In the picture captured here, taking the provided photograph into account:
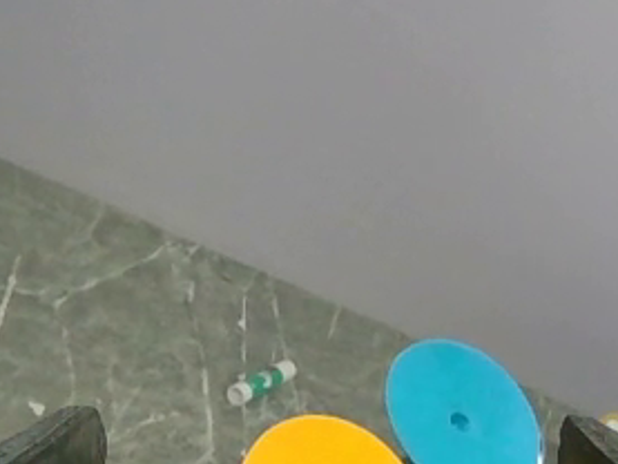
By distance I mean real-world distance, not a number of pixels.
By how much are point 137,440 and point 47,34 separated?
352 millimetres

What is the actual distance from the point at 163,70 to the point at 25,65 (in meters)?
0.119

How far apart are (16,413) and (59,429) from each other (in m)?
0.551

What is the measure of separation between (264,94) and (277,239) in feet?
0.565

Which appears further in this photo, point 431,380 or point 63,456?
point 431,380

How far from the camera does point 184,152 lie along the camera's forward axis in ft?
2.773

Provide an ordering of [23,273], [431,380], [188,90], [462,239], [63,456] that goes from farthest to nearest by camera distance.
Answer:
[462,239]
[188,90]
[23,273]
[431,380]
[63,456]

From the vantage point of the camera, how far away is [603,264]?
94.8cm

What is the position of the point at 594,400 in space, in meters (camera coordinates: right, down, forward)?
(0.372, 0.219, 1.109)

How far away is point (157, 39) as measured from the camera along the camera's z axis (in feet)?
2.532

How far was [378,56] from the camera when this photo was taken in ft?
2.578

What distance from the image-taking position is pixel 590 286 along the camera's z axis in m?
0.970

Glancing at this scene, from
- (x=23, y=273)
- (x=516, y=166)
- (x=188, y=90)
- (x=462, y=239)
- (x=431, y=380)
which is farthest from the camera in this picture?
(x=462, y=239)

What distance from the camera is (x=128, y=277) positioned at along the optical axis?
0.819 meters

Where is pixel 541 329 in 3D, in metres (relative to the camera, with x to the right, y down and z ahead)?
(0.273, 0.115, 1.012)

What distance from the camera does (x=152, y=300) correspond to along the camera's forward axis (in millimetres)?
814

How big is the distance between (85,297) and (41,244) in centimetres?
6.6

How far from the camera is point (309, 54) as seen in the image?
2.570 ft

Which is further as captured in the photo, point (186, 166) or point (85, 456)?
point (186, 166)

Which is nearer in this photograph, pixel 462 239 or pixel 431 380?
pixel 431 380

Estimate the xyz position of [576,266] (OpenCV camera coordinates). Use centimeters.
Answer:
(29.4, 3.9, 95.0)

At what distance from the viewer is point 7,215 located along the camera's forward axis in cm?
78.9

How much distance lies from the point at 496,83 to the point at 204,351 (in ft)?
1.185
